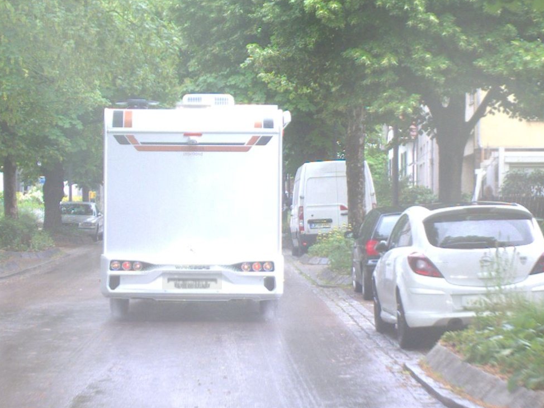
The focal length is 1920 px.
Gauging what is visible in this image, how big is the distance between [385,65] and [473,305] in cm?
1207

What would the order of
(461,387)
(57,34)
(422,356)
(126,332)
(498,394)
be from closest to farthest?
(498,394) < (461,387) < (422,356) < (126,332) < (57,34)

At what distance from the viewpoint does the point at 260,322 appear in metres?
23.0

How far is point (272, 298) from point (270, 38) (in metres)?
11.3

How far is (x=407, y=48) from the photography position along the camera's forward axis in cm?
3086

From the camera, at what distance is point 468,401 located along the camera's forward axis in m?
14.0

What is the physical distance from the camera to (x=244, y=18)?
34160 mm

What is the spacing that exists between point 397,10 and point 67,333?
12068 millimetres

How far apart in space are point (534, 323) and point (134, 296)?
8.28 metres

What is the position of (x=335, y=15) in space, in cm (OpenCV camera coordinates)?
(101, -298, 3053)

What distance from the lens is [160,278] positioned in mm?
22971

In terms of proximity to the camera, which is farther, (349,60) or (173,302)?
(349,60)

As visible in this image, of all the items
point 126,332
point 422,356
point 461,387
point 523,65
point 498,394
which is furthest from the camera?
point 523,65

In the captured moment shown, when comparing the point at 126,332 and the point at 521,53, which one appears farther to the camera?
the point at 521,53

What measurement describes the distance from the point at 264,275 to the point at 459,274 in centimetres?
423

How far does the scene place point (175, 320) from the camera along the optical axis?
23.3m

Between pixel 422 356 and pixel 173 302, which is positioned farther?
pixel 173 302

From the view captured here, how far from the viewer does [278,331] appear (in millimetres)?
22677

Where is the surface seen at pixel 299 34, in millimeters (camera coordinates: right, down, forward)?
(453, -2804, 32004)

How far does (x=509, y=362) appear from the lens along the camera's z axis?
14883mm

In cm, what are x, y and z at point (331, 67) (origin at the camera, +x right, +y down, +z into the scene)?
(102, -231, 3271)

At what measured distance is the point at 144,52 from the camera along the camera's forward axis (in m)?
42.3

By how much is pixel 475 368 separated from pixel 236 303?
8.12m
